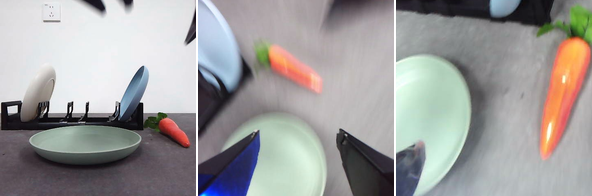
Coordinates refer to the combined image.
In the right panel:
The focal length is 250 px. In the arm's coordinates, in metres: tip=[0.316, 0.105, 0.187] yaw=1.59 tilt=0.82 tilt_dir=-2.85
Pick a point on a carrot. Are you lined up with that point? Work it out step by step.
Carrot: pixel (563, 94)
Spot straight below the gripper: (555, 181)
Offset right in the picture ≈ 0.018 m
Offset up in the picture ≈ 0.092 m
Picture right, in the arm's axes = (cos(yaw), sin(yaw)) = (cos(1.59), sin(1.59)) = (-0.019, 1.000)
Picture up, in the arm's axes = (-sin(yaw), cos(yaw)) = (-1.000, -0.019)
Move = offset right · picture right + offset up · picture up = 0.018 · (-0.019, 1.000) + 0.092 · (-1.000, -0.019) = (-0.092, 0.016) m
New position = tip + move = (0.316, 0.105) + (-0.092, 0.016) = (0.224, 0.121) m
Length of the move = √((-0.092)² + 0.016²) = 0.093 m
Lined up (within 0.02 m)? 0.093 ≥ 0.02, so no
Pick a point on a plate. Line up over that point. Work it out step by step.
Plate: pixel (408, 120)
Spot straight below the gripper: (555, 181)
Offset right in the picture ≈ -0.212 m
Offset up in the picture ≈ 0.091 m
Picture right, in the arm's axes = (cos(yaw), sin(yaw)) = (cos(1.59), sin(1.59)) = (-0.019, 1.000)
Picture up, in the arm's axes = (-sin(yaw), cos(yaw)) = (-1.000, -0.019)
Move = offset right · picture right + offset up · picture up = -0.212 · (-0.019, 1.000) + 0.091 · (-1.000, -0.019) = (-0.087, -0.214) m
New position = tip + move = (0.316, 0.105) + (-0.087, -0.214) = (0.229, -0.109) m
Length of the move = √((-0.087)² + (-0.214)²) = 0.231 m
Lined up to begin with (within 0.02 m)? 0.231 ≥ 0.02, so no
